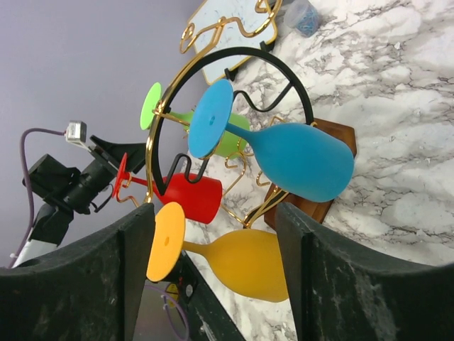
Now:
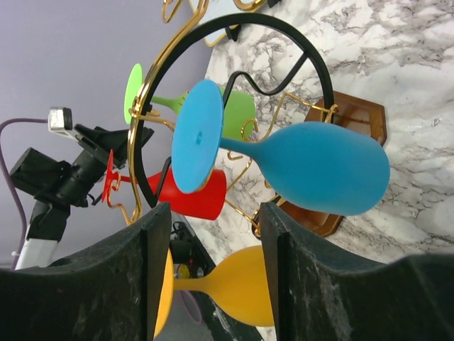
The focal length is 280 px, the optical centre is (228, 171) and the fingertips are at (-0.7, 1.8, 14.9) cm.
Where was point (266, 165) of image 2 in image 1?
[262, 150]
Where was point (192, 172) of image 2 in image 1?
[205, 142]
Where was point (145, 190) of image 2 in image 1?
[157, 179]
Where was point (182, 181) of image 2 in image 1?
[197, 148]
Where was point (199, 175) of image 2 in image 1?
[211, 143]
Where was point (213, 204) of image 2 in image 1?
[210, 206]
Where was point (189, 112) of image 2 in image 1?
[206, 103]
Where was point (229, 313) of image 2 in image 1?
[225, 279]
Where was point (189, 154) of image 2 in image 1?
[204, 131]
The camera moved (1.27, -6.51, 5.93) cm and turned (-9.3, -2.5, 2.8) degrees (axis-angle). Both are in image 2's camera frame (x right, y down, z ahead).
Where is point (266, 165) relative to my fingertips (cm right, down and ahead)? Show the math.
In image 1: (262, 150)
Lens distortion: small
Corrected for the turn = (262, 150) rotated by (9.3, 2.5, -2.8) degrees = (273, 101)
Disparity in y = 101 - 165 = -64 px
Pixels from centre = 101 - 171 = -70 px
Depth = (focal length * move down - pixels from centre * move ahead) / disparity = (280 * (-6.51) - (-70) * 5.93) / (-64) = (-1822.8 - (-415.1)) / (-64) = -1407.7 / (-64) = 22.0 cm
Right of the camera = (x - centre x) * depth / focal length = (266 - 228) * 22.0 / 280 = 3.0 cm
Down from the camera = (y - centre y) * depth / focal length = (165 - 171) * 22.0 / 280 = -0.5 cm
Offset = (right, down, depth) - fingertips = (3.0, -0.5, 22.0) - (-0.7, 1.8, 14.9) = (3.7, -2.3, 7.1) cm
Between the fingers? no
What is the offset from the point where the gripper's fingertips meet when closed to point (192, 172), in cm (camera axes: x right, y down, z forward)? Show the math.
In image 1: (205, 142)
Lens distortion: small
Corrected for the turn = (205, 142) rotated by (9.3, 2.5, -2.8) degrees = (214, 96)
Disparity in y = 96 - 172 = -76 px
Pixels from centre = 96 - 171 = -75 px
Depth = (focal length * move down - pixels from centre * move ahead) / disparity = (280 * (-6.51) - (-75) * 5.93) / (-76) = (-1822.8 - (-444.75)) / (-76) = -1378.05 / (-76) = 18.1 cm
Right of the camera = (x - centre x) * depth / focal length = (192 - 228) * 18.1 / 280 = -2.3 cm
Down from the camera = (y - centre y) * depth / focal length = (172 - 171) * 18.1 / 280 = 0.1 cm
Offset = (right, down, depth) - fingertips = (-2.3, 0.1, 18.1) - (-0.7, 1.8, 14.9) = (-1.6, -1.7, 3.2) cm
Between the fingers? no
